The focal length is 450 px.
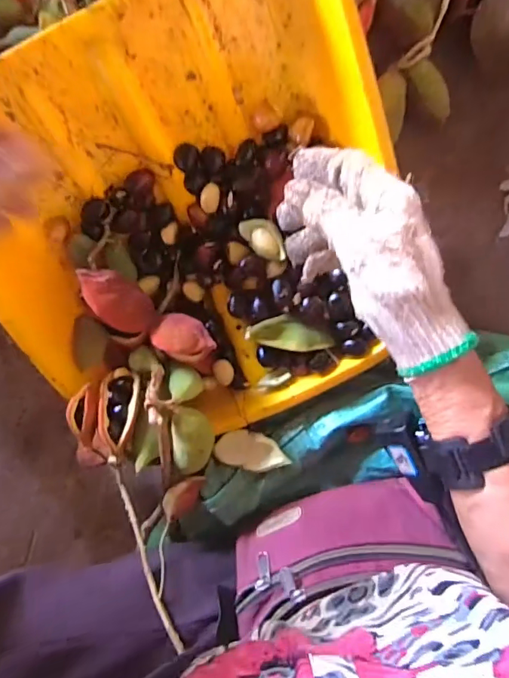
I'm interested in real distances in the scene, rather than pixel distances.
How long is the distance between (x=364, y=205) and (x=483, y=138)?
250 millimetres

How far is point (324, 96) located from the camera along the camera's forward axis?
15.69 inches

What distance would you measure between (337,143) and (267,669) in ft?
1.359

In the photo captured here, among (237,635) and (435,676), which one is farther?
(237,635)

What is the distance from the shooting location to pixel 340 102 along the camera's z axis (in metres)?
0.387

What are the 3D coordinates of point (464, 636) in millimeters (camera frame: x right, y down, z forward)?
(118, 168, 255)

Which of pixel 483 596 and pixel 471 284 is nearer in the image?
pixel 483 596

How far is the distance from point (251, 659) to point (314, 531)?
0.458 ft

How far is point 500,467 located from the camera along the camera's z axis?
29.5 centimetres

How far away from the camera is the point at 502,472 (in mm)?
294

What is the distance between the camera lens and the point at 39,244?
0.434 m

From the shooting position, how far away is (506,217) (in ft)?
1.572

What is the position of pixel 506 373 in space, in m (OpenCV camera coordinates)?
(0.249, 0.034, 0.448)

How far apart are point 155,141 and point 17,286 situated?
0.602ft

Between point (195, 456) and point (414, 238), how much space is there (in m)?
0.272

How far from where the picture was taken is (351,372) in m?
0.437

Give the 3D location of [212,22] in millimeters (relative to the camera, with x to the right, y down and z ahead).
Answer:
(-34, -259, 370)

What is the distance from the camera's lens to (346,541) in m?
0.392

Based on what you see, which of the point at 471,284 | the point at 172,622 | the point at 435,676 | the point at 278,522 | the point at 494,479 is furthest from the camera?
the point at 471,284

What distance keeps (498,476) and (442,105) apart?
363 mm

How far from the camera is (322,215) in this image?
30.2cm

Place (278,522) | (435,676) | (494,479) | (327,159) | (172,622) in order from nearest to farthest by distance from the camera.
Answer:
1. (435,676)
2. (494,479)
3. (327,159)
4. (172,622)
5. (278,522)
